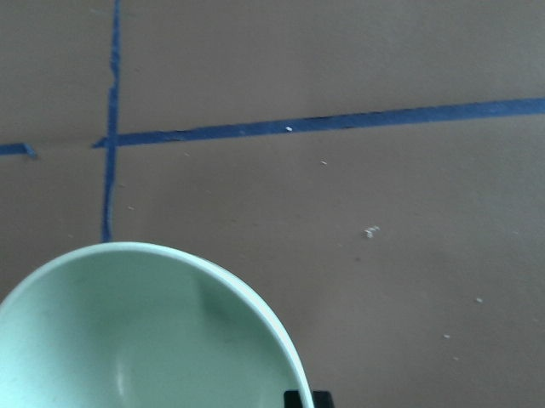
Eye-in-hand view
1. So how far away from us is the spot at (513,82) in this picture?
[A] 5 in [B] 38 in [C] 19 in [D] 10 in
[D] 10 in
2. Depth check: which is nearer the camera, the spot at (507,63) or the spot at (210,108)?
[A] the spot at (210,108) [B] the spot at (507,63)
[B] the spot at (507,63)
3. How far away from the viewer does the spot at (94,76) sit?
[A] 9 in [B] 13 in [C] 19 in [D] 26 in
[B] 13 in
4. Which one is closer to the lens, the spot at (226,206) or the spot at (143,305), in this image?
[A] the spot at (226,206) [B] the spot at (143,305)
[B] the spot at (143,305)
